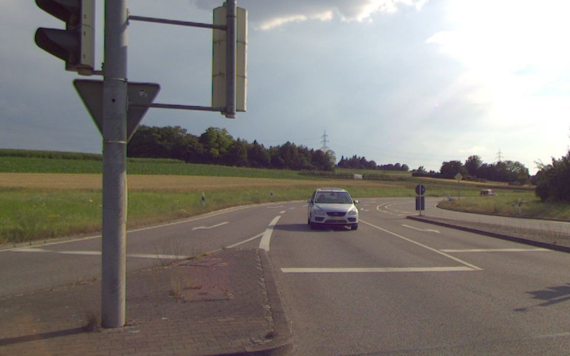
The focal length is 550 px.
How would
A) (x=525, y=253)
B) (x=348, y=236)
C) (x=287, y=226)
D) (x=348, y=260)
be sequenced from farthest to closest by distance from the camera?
(x=287, y=226) > (x=348, y=236) > (x=525, y=253) > (x=348, y=260)

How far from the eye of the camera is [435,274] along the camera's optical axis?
9.12 meters

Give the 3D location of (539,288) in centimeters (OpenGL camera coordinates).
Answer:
(375, -157, -776)

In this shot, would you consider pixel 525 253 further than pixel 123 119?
Yes

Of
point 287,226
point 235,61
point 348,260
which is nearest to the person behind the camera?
point 235,61

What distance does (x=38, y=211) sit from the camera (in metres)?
16.9

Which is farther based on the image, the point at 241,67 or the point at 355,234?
the point at 355,234

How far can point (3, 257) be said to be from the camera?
11.0 metres

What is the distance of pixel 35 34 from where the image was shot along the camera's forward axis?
530 cm

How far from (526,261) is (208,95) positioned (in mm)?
7642

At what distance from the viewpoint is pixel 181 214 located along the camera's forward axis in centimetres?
2485

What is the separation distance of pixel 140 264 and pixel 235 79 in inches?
174

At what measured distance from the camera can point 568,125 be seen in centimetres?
4989

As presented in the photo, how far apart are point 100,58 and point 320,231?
12159 millimetres

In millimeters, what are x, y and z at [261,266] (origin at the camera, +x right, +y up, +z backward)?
(-363, -1412, -9076)

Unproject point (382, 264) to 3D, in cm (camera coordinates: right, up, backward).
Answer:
(187, -157, -1028)

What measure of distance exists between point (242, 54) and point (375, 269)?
4.90 metres

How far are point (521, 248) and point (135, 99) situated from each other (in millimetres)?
10399

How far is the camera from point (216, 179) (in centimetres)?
6752

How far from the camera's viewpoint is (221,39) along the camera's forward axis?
5.92 metres

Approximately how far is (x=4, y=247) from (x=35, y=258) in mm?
2369

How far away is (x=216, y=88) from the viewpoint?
611cm

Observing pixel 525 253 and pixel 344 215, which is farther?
pixel 344 215
